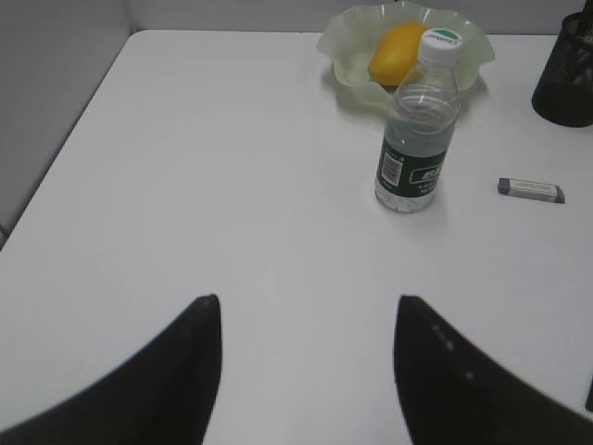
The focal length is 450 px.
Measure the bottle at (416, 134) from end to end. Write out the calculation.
Real size ≈ 17.0 cm
Edge pixels: (397, 210), (444, 30)
Size in the image = sqrt((444 - 397)^2 + (210 - 30)^2) = 186 px
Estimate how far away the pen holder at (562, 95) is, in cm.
49.7
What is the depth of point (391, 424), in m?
0.32
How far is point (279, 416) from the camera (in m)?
0.33
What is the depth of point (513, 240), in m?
0.43
